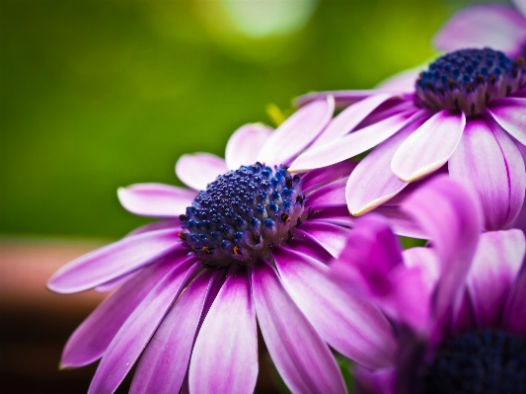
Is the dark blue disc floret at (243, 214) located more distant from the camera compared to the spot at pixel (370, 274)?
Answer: Yes
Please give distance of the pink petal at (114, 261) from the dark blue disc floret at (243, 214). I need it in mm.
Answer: 17 mm
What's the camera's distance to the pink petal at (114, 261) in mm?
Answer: 100 mm
